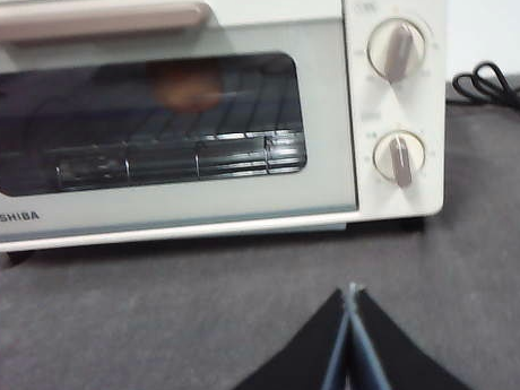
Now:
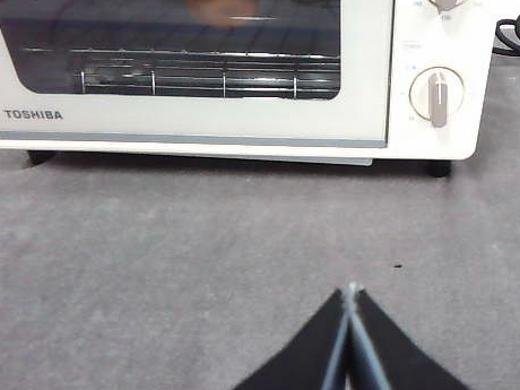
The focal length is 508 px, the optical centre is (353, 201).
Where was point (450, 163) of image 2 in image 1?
[422, 218]
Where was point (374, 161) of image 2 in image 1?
[348, 224]
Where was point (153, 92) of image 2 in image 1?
[128, 180]
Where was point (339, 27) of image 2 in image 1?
[299, 105]
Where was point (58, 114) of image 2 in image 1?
[34, 214]
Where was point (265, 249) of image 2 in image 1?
[247, 325]
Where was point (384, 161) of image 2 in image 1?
[358, 223]
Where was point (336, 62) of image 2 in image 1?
[301, 136]
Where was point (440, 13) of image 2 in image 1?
[391, 84]
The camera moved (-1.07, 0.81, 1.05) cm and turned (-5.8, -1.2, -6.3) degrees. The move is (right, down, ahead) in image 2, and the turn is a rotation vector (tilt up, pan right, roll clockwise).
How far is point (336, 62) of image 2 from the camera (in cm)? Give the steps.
In image 1: (301, 136)
Lens distortion: small
Corrected for the turn = (301, 136) rotated by (5.8, 1.2, 6.3) degrees = (321, 78)
Parallax in y = 78 − 62 = 16 px
Pixels from centre = 78 − 201 = -123 px
Depth = (focal length × move down − pixels from centre × move ahead) ÷ parallax = (508 × 0.81 − (-123) × 1.05) ÷ 16 = (411.48 − (-129.15)) ÷ 16 = 540.63 ÷ 16 = 33.8 cm
